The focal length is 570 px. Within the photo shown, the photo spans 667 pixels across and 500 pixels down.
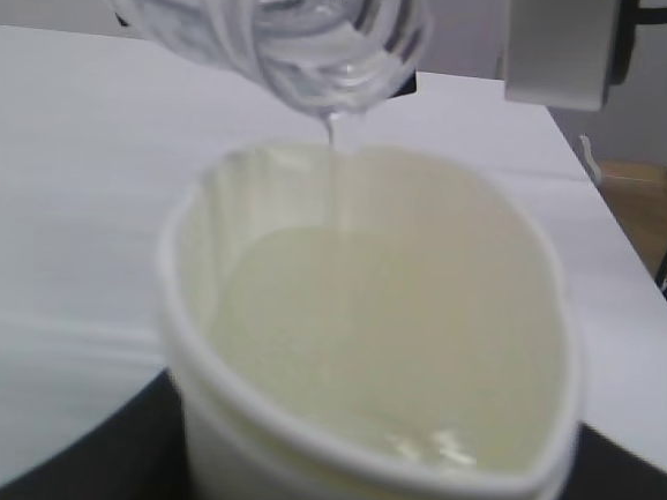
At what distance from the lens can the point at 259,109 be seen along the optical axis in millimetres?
399

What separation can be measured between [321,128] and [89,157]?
14.7 centimetres

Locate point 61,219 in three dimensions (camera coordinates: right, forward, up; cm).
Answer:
(-12.9, 27.0, 1.4)

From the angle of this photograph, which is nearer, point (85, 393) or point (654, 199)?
point (85, 393)

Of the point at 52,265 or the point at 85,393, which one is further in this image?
the point at 52,265

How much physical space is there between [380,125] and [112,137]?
0.577 feet

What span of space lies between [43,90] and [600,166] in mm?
1724

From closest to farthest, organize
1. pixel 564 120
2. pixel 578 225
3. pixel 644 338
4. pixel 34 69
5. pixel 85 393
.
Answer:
pixel 85 393, pixel 644 338, pixel 578 225, pixel 34 69, pixel 564 120

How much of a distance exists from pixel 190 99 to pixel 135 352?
244 mm

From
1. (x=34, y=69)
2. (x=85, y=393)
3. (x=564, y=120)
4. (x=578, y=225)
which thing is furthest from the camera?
(x=564, y=120)

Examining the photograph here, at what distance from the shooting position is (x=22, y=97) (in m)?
0.379

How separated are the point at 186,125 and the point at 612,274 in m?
0.264

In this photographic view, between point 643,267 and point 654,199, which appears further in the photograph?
point 654,199

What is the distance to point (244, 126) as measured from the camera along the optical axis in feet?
1.225

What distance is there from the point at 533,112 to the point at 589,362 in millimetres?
265

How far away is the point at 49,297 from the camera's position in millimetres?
227

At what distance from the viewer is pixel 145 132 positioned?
354 mm

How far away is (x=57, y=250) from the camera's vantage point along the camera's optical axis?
0.825 feet

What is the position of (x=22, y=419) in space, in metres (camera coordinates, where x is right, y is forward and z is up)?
(-0.098, 0.182, -0.053)

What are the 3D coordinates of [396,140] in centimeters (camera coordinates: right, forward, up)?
(4.2, 37.6, 7.3)

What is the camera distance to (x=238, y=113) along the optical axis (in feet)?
1.281

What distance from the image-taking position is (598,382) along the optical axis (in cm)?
21.8

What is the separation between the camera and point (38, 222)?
0.267 m
